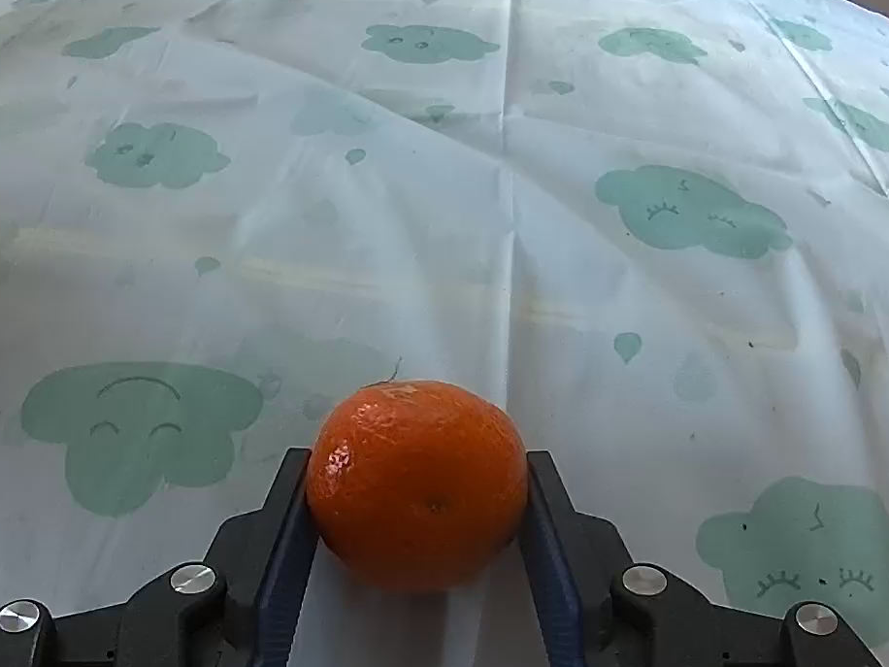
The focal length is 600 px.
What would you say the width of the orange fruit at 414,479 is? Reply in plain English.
The estimated width of the orange fruit at 414,479 is 3.8 centimeters.

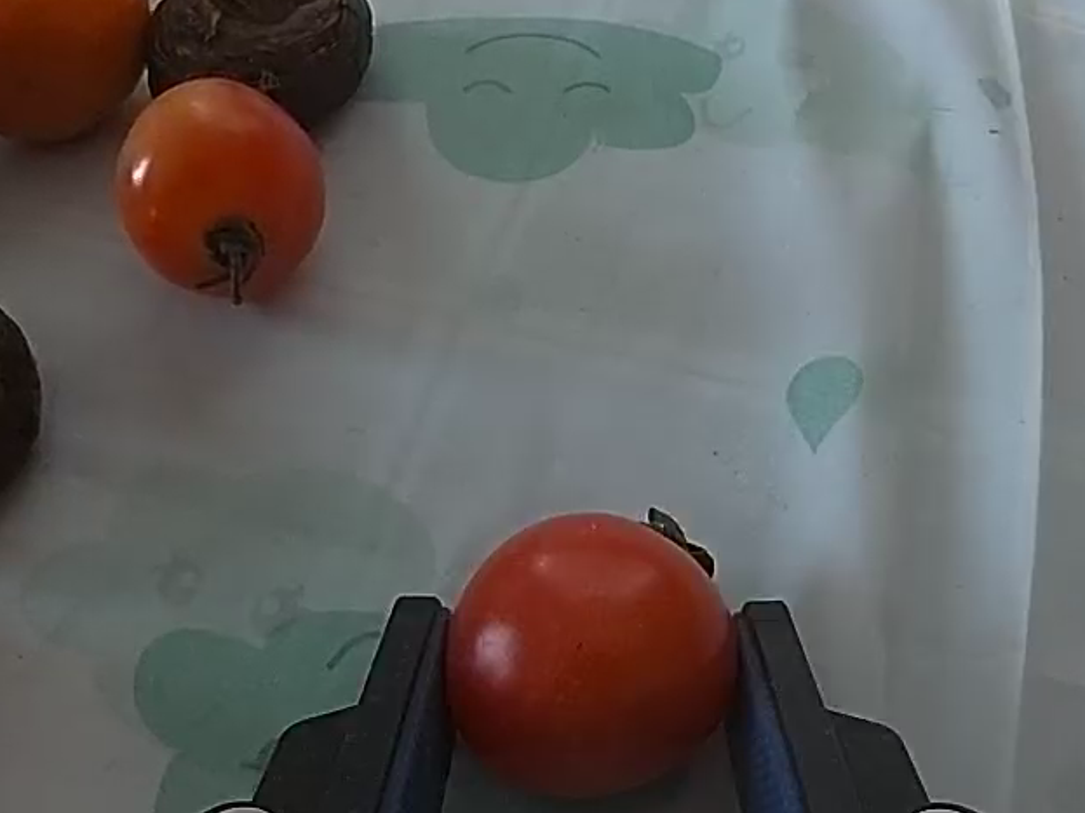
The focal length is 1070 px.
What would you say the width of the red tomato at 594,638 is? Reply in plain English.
The estimated width of the red tomato at 594,638 is 3.0 centimeters.

